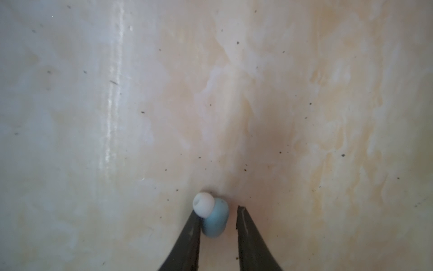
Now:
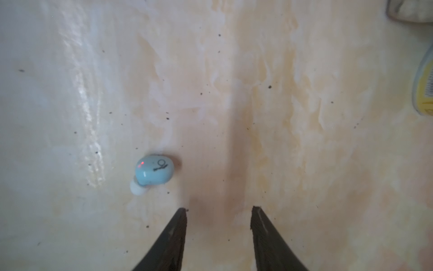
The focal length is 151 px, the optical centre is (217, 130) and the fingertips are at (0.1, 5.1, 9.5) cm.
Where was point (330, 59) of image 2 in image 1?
[406, 137]
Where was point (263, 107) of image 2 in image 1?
[332, 172]
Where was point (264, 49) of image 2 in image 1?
[346, 121]
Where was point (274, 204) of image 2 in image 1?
[318, 267]
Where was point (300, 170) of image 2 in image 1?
[352, 239]
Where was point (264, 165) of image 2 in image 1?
[319, 228]
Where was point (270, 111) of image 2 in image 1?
[337, 178]
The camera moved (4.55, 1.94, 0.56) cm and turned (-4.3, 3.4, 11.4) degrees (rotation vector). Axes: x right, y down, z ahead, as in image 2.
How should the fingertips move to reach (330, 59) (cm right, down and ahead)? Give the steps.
Match in image 1: (406, 137)
Lens distortion: small
Corrected for the turn = (406, 137) rotated by (4.3, -3.4, -11.4) degrees = (383, 91)
Parallax in x = 383 - 330 = 53 px
Pixels from centre = 383 - 217 = 166 px
Depth = (focal length · move right - pixels from centre · move ahead) / parallax = (151 · 4.55 - 166 · 0.56) / 53 = (687.05 - 92.96) / 53 = 594.09 / 53 = 11.2 cm
Right of the camera ≈ 8.4 cm
Down from the camera ≈ -4.9 cm
Offset = (right, down, depth) - fingertips = (8.4, -4.9, 11.2) - (0.1, 5.1, 9.5) = (8.3, -10.0, 1.7) cm
Between the fingers? no
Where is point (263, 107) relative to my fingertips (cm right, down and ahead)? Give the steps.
Match in image 1: (332, 172)
Lens distortion: small
Corrected for the turn = (332, 172) rotated by (4.3, -3.4, -11.4) degrees = (322, 137)
Parallax in x = 322 - 263 = 59 px
Pixels from centre = 322 - 217 = 105 px
Depth = (focal length · move right - pixels from centre · move ahead) / parallax = (151 · 4.55 - 105 · 0.56) / 59 = (687.05 - 58.8) / 59 = 628.25 / 59 = 10.6 cm
Right of the camera = (x - centre x) · depth / focal length = (263 - 217) · 10.6 / 151 = 3.2 cm
Down from the camera = (y - centre y) · depth / focal length = (107 - 130) · 10.6 / 151 = -1.6 cm
Offset = (right, down, depth) - fingertips = (3.2, -1.6, 10.6) - (0.1, 5.1, 9.5) = (3.1, -6.7, 1.1) cm
Between the fingers? no
